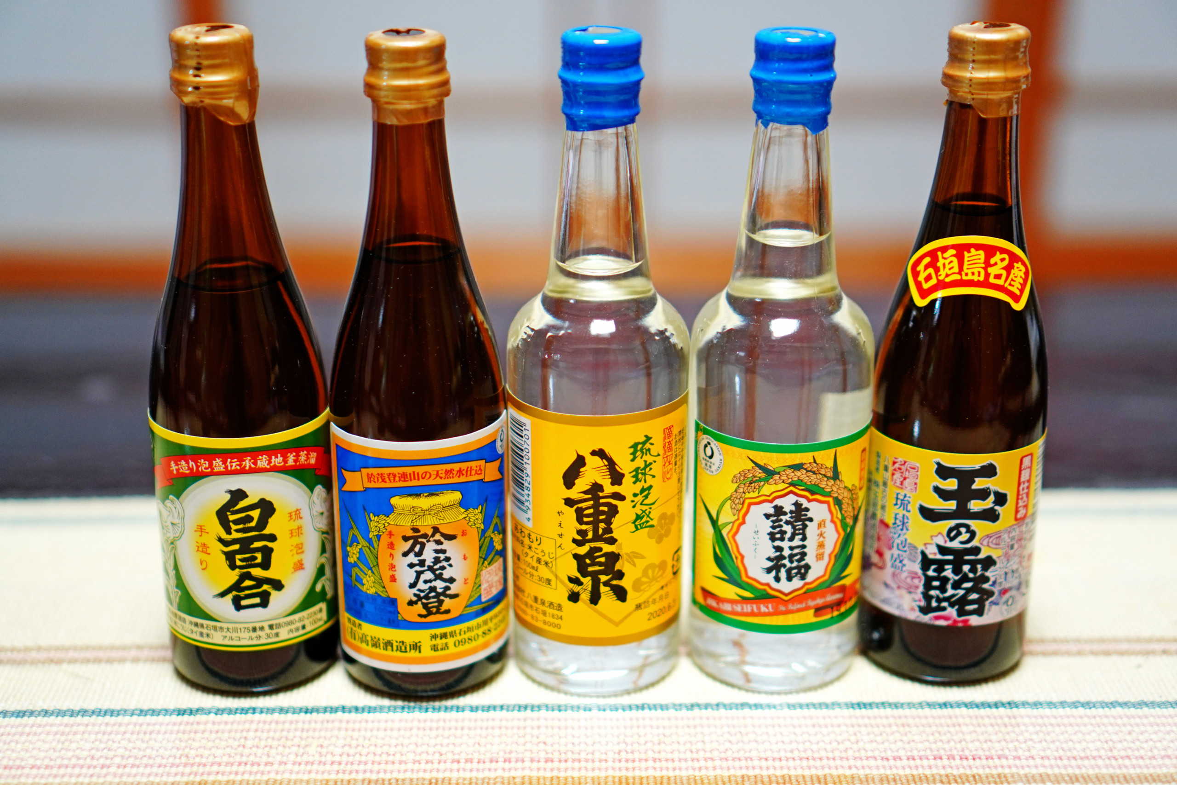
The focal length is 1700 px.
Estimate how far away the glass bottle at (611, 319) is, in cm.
42.8
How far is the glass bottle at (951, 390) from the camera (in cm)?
43.3
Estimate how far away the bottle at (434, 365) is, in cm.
42.6
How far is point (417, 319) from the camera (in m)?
0.403
